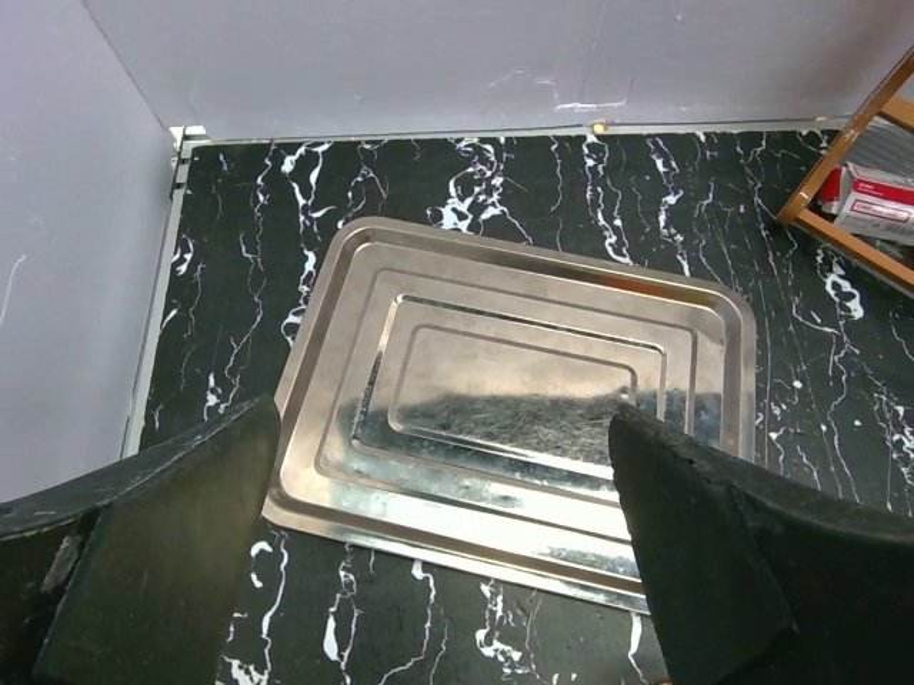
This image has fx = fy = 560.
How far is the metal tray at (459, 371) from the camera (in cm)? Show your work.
True size ≈ 25.4 cm
Edge pixels: (479, 572), (555, 253)
Size in pixels = √((555 − 479)² + (572 − 253)²) = 328 px
Distance = focal length × true size / size in pixels = 560 × 25.4 / 328 = 43.4 cm
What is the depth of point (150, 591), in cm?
8.8
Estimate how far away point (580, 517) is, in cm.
38.9
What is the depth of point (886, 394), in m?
0.42
